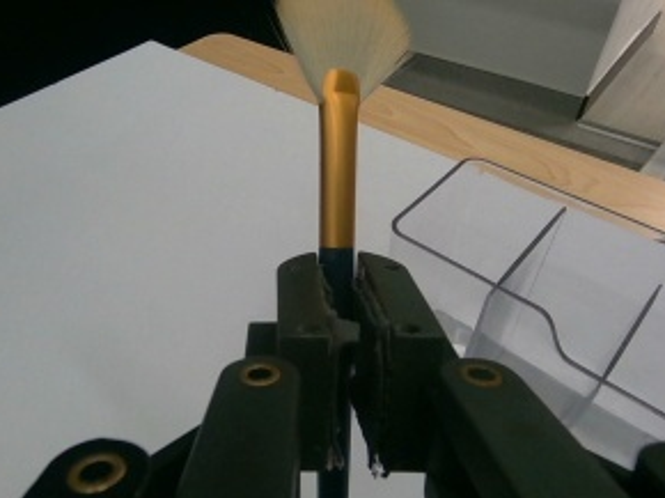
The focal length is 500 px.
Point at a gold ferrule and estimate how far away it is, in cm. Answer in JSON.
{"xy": [340, 86], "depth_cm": 9.5}
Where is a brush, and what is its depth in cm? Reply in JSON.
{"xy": [347, 35], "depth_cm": 9.6}
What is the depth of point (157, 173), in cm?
39.1
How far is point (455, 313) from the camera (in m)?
0.185
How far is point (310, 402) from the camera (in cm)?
8.0
